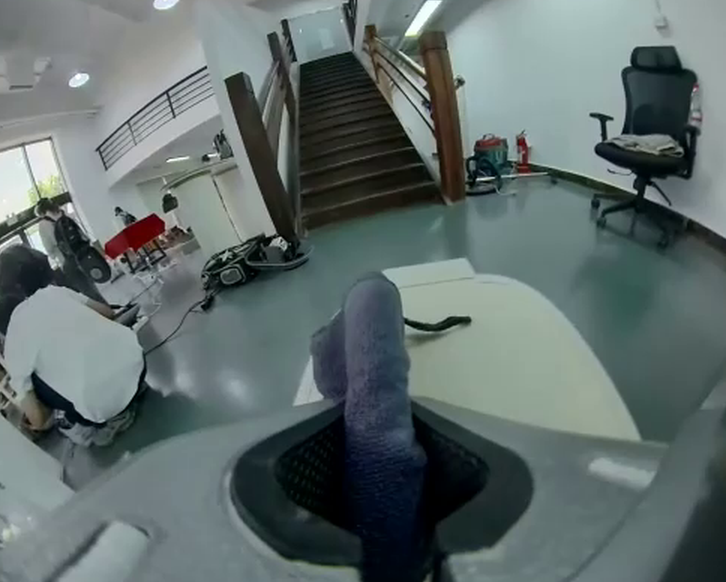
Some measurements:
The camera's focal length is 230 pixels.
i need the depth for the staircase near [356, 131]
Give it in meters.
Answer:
Around 2.218 meters.
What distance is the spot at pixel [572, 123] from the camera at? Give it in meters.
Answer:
Around 1.228 meters.
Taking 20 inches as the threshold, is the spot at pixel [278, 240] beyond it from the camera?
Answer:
Yes.
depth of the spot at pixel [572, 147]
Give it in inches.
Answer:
Around 52.8 inches.
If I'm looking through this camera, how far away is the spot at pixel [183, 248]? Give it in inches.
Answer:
Around 123.8 inches.
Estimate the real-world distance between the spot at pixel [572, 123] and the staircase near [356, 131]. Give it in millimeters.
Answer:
Around 2184 millimeters.
